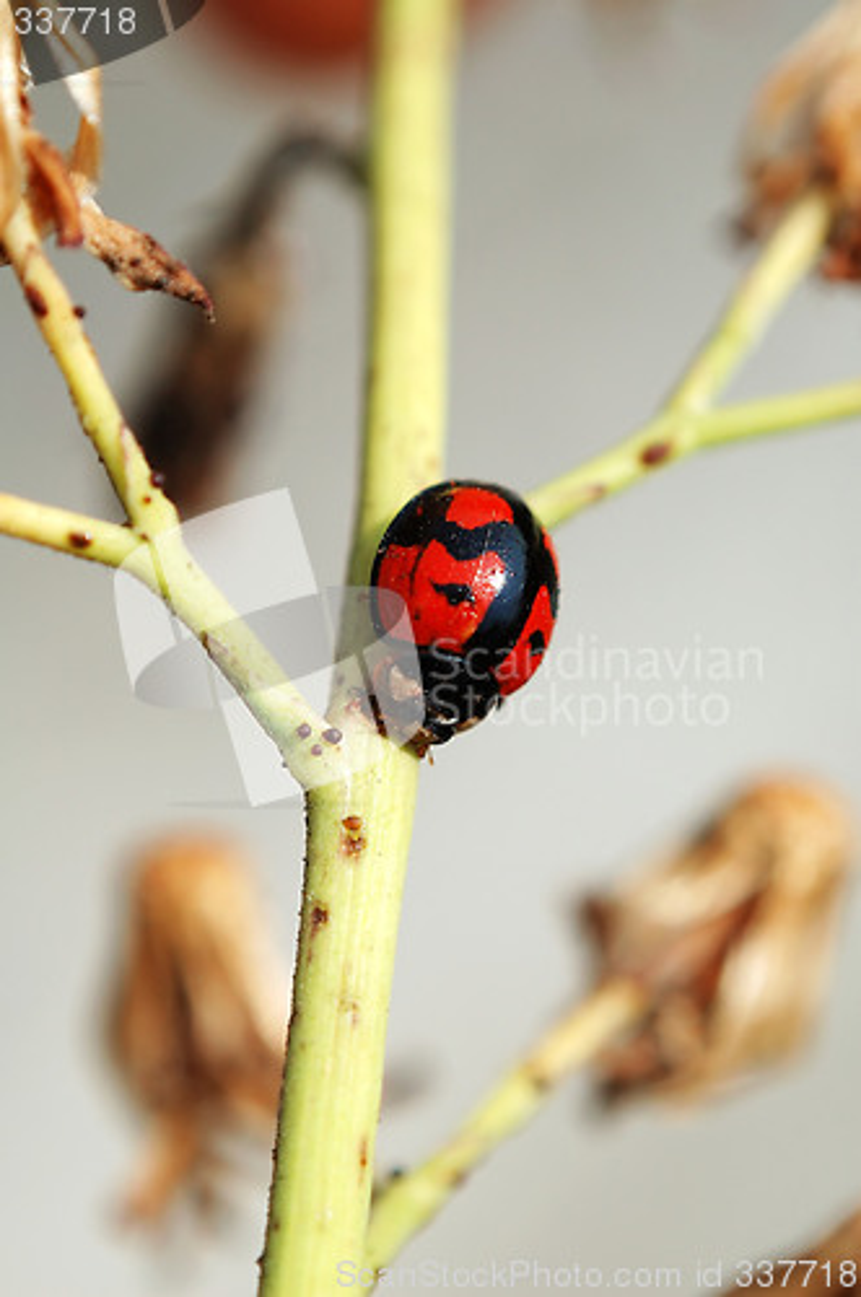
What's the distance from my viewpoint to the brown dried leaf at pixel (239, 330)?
approximately 3.1 inches
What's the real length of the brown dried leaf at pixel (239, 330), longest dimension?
approximately 0.5 inches
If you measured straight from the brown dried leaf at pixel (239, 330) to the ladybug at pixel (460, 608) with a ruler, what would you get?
approximately 1.3 inches
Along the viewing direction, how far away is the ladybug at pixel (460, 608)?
approximately 1.9 inches
